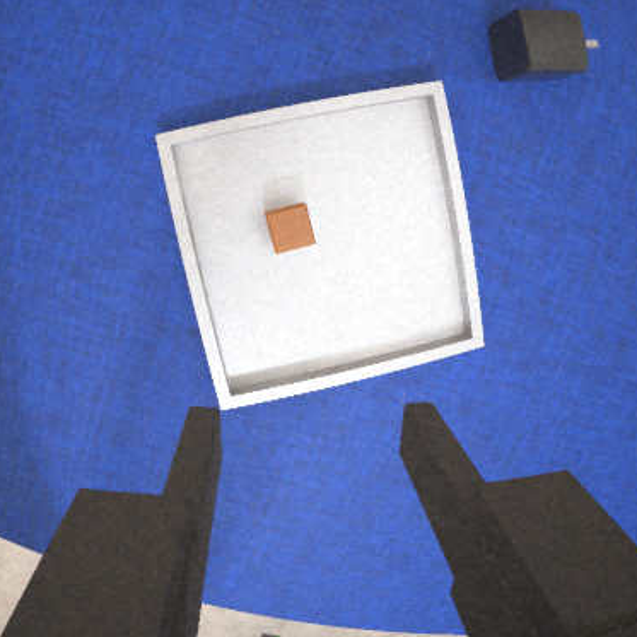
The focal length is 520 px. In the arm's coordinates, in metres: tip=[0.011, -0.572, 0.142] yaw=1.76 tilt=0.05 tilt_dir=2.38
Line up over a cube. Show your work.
Cube: at (289, 227)
Going straight down, the gripper lands at: (273, 285)
Gap right in the image ~ 0.007 m
Gap up in the image ~ 0.034 m
Image right, in the arm's axes = (cos(yaw), sin(yaw)) = (cos(1.76), sin(1.76)) = (-0.188, 0.982)
Image up, in the arm's axes = (-sin(yaw), cos(yaw)) = (-0.982, -0.188)
Move = gap right * image right + gap up * image up = 0.007 * (-0.188, 0.982) + 0.034 * (-0.982, -0.188) = (-0.035, 0.000) m
Goal = tip + move = (0.011, -0.572) + (-0.035, 0.000) = (-0.024, -0.572) m
Length of the move = sqrt((-0.035)**2 + 0.000**2) = 0.035 m
Lined up already (within 0.02 m)? 0.035 >= 0.02, so no
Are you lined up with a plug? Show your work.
Plug: at (538, 45)
Going straight down, the gripper lands at: (273, 285)
Gap right in the image ~ 0.139 m
Gap up in the image ~ 0.133 m
Image right, in the arm's axes = (cos(yaw), sin(yaw)) = (cos(1.76), sin(1.76)) = (-0.188, 0.982)
Image up, in the arm's axes = (-sin(yaw), cos(yaw)) = (-0.982, -0.188)
Move = gap right * image right + gap up * image up = 0.139 * (-0.188, 0.982) + 0.133 * (-0.982, -0.188) = (-0.157, 0.111) m
Goal = tip + move = (0.011, -0.572) + (-0.157, 0.111) = (-0.146, -0.461) m
Length of the move = sqrt((-0.157)**2 + 0.111**2) = 0.192 m
Lined up (within 0.02 m)? 0.192 >= 0.02, so no
